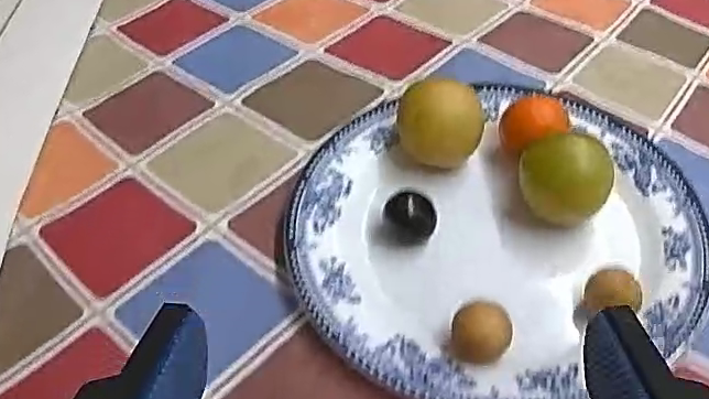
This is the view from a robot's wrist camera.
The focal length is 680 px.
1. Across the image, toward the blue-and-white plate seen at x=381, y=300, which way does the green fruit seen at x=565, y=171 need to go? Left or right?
left
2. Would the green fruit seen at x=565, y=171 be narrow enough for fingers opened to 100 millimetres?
Yep.
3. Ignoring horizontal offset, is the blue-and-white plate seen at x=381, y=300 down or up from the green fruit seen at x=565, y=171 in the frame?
down
